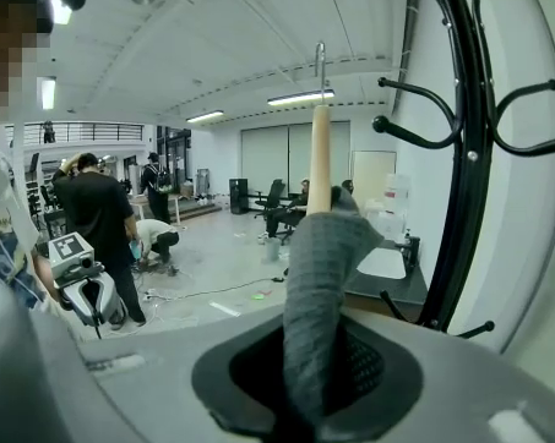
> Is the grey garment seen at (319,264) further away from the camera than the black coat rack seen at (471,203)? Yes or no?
No
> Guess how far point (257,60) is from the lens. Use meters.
Roughly 2.105 meters.
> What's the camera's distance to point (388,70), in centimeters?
I'd say 169.1 centimeters.
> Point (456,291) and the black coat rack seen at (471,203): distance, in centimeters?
About 12.4 centimeters.
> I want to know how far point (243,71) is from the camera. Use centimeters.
Roughly 244.3 centimeters from the viewpoint.
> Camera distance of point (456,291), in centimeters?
That's 17.3 centimeters.
